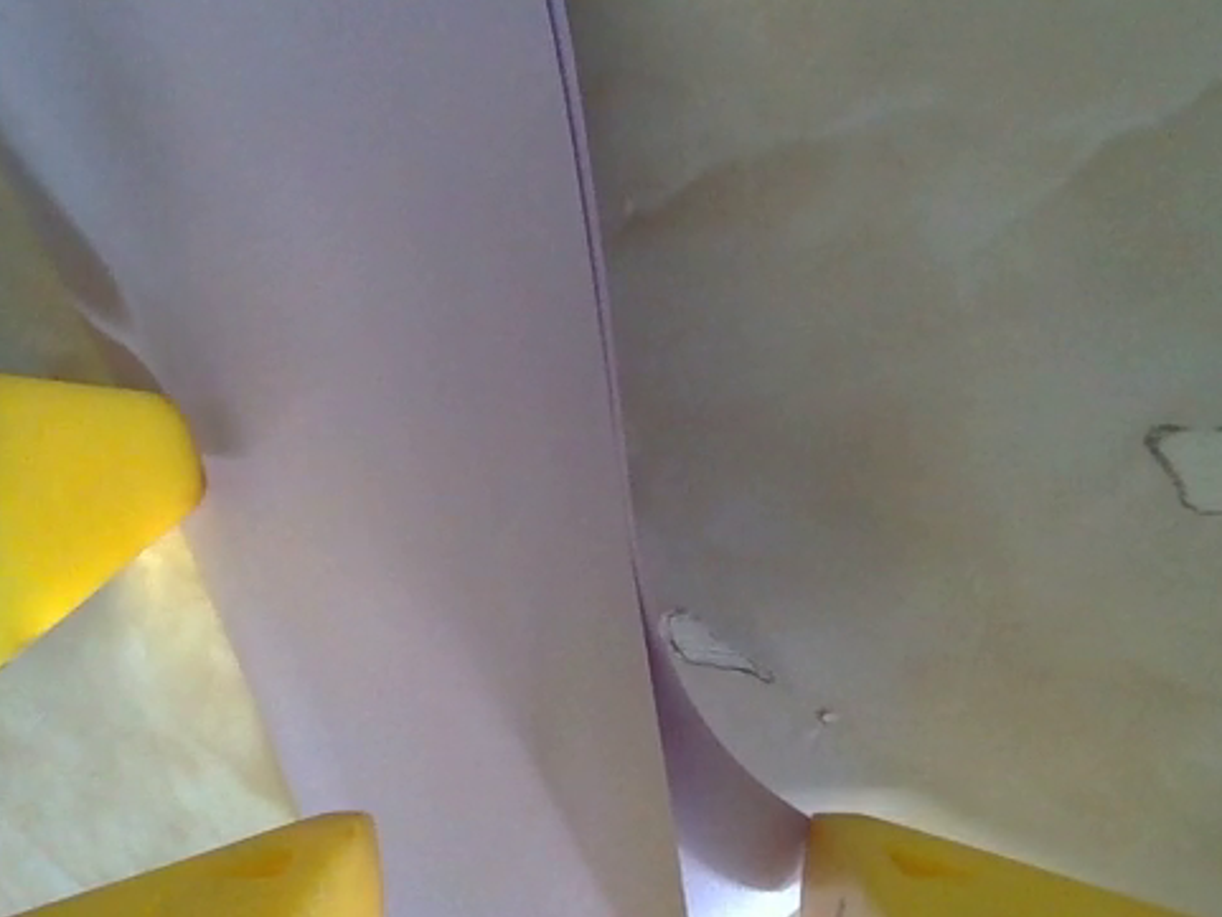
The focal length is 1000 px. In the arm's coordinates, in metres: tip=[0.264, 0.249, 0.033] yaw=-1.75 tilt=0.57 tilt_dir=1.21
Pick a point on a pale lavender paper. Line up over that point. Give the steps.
Pale lavender paper: at (278, 87)
Going straight down, the gripper lands at: (698, 746)
Error right in the image ≈ -0.053 m
Error up in the image ≈ 0.070 m
Image right, in the arm's axes = (cos(yaw), sin(yaw)) = (cos(-1.75), sin(-1.75)) = (-0.178, -0.984)
Image up, in the arm's axes = (-sin(yaw), cos(yaw)) = (0.984, -0.178)
Move = error right · image right + error up · image up = -0.053 · (-0.178, -0.984) + 0.070 · (0.984, -0.178) = (0.078, 0.040) m
Target = tip + move = (0.264, 0.249) + (0.078, 0.040) = (0.342, 0.289) m
Distance to move = √(0.078² + 0.040²) = 0.088 m
Lined up before moving (within 0.02 m)? 0.088 ≥ 0.02, so no
